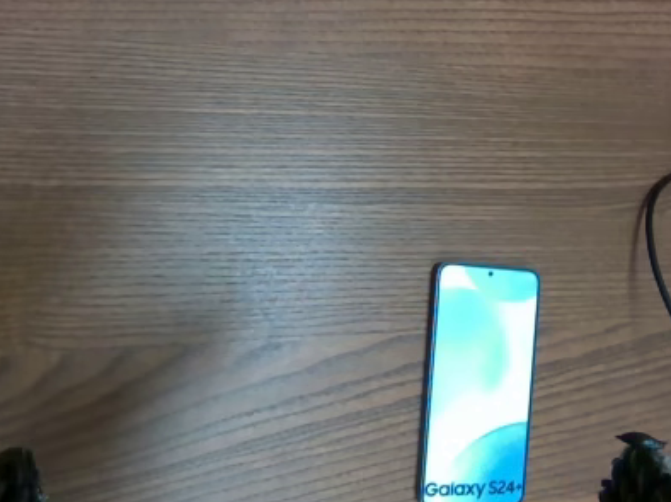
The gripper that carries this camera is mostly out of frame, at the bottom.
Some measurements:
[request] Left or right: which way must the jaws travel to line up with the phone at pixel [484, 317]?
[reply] Right.
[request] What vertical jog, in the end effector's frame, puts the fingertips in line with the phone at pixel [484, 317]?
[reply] 10.3 cm down.
